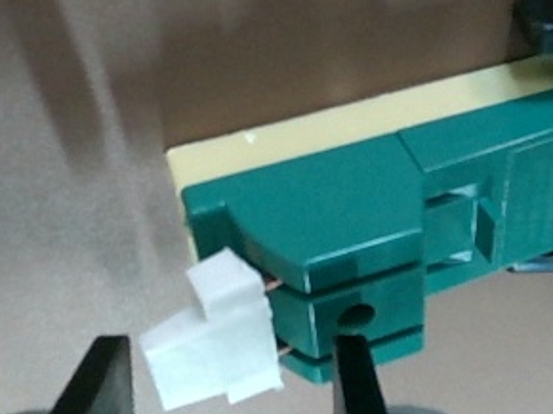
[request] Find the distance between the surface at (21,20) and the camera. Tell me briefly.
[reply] Maybe 14.5 centimetres.
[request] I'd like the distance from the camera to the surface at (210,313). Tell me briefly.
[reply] Roughly 14.7 centimetres from the viewpoint.
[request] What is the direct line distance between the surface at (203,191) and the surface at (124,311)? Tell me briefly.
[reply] Looks like 5.8 centimetres.
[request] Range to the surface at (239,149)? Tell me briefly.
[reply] I'd estimate 17.2 centimetres.
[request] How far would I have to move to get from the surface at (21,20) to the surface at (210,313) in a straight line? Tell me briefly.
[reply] Estimated: 6.9 centimetres.
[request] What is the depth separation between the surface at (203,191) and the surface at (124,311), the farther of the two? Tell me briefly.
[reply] The surface at (124,311) is farther by 4.2 centimetres.
